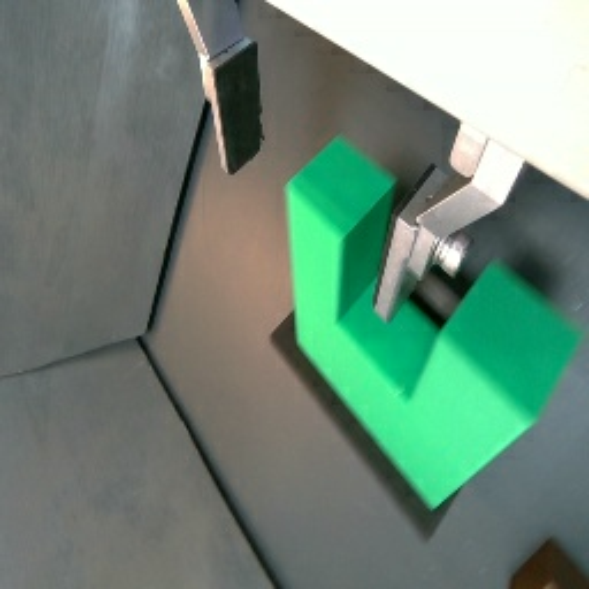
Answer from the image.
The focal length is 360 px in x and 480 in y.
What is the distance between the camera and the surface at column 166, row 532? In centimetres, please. 30.9cm
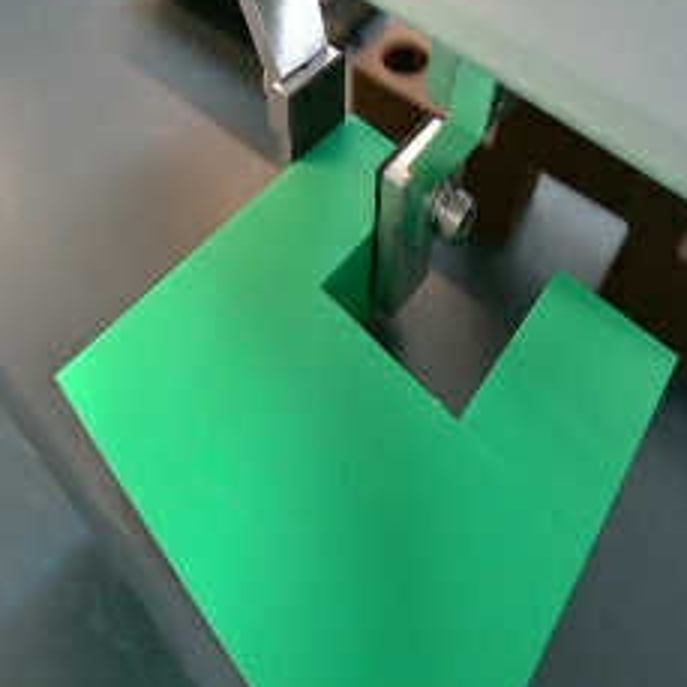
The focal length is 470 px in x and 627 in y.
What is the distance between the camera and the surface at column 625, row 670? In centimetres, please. 11.8cm
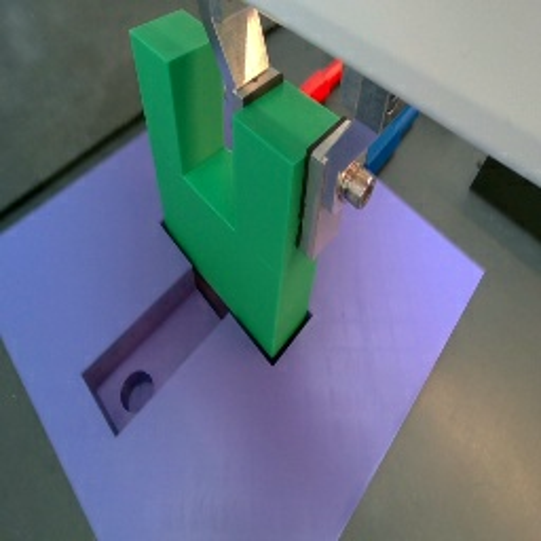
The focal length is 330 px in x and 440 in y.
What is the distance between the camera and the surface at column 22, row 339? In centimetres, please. 17.9cm
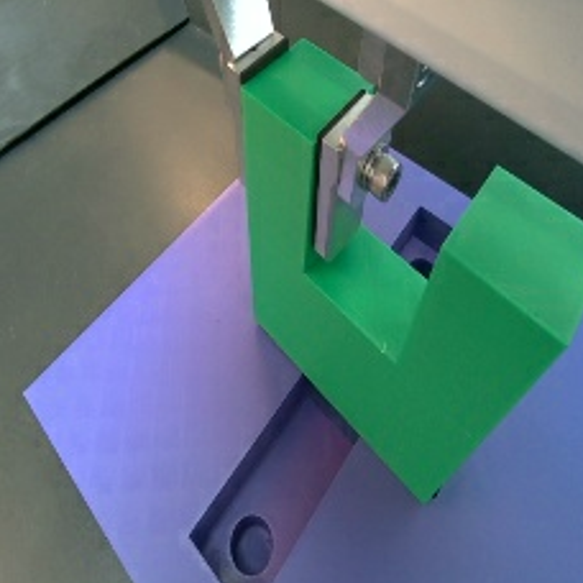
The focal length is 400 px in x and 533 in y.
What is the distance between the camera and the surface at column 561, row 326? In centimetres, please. 8.9cm
